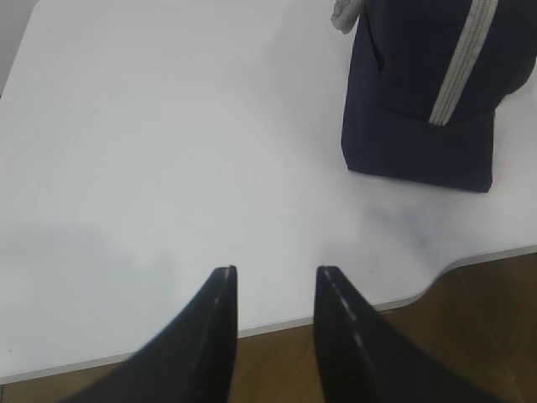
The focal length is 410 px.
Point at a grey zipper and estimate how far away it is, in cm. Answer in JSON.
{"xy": [482, 13], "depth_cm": 26.5}
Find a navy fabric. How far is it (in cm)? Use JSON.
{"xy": [405, 44], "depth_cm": 29.5}
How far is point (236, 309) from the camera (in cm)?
11.3
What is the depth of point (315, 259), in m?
0.374
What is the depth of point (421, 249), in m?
0.372
